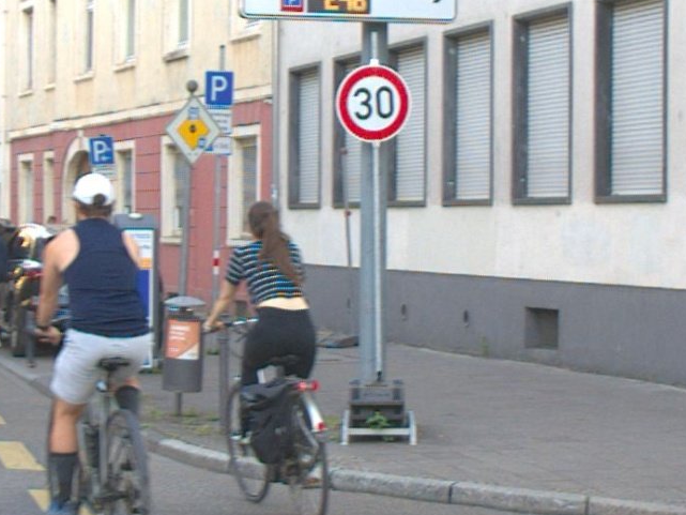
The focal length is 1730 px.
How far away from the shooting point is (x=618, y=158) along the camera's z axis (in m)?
18.1

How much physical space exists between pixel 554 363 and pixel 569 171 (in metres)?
2.00

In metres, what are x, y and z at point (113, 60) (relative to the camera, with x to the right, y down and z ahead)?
(-4.71, -3.85, 35.22)

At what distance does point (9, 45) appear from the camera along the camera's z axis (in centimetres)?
4325

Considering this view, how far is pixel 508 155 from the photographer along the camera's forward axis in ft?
65.9

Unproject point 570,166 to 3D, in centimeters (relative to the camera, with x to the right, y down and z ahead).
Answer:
(248, -95, 1908)

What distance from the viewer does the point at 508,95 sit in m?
20.1

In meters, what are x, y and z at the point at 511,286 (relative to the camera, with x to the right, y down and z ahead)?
(1.92, 0.32, 20.08)

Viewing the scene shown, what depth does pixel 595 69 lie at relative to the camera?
18305 millimetres

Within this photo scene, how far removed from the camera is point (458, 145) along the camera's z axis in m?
21.5

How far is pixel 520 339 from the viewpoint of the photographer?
19.9m

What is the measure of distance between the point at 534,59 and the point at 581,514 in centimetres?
989

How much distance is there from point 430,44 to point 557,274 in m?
4.14

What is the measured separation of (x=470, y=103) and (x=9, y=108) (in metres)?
24.2

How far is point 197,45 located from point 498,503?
20665 mm

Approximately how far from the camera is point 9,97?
4327 centimetres

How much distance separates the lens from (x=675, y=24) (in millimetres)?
16833
